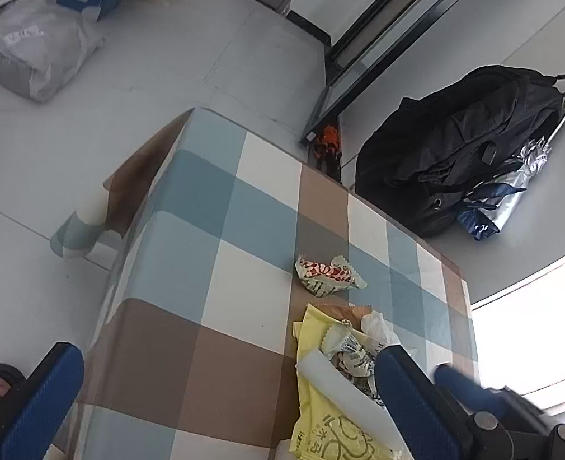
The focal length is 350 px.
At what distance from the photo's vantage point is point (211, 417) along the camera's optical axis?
6.65 inches

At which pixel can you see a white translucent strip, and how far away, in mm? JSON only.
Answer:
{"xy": [340, 391], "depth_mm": 201}

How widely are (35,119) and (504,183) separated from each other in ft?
3.164

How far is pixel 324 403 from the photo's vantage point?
0.195 m

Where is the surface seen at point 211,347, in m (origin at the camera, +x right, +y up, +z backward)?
(-0.040, -0.069, -0.191)

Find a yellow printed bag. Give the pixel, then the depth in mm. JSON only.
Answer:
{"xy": [332, 453], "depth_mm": 170}

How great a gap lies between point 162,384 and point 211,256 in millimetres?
90

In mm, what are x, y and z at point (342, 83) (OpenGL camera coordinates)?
(254, 582, -1286)

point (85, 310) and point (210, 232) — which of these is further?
point (85, 310)

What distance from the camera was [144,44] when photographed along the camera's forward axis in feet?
3.323

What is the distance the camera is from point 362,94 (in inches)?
49.16

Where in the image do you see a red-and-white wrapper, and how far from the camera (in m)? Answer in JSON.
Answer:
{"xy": [326, 275], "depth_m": 0.257}

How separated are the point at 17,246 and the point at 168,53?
0.881 metres

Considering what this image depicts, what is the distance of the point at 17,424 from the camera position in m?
0.052

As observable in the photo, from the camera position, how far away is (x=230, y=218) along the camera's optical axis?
249 mm

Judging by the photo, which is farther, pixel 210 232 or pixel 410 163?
pixel 410 163

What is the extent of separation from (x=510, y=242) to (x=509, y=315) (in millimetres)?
149

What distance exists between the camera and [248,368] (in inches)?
7.85

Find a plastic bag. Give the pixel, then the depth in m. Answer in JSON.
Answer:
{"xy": [27, 50], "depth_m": 0.547}

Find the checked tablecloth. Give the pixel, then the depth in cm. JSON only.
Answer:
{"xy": [206, 296], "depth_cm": 20.6}

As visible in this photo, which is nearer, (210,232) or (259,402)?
(259,402)

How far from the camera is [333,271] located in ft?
0.845
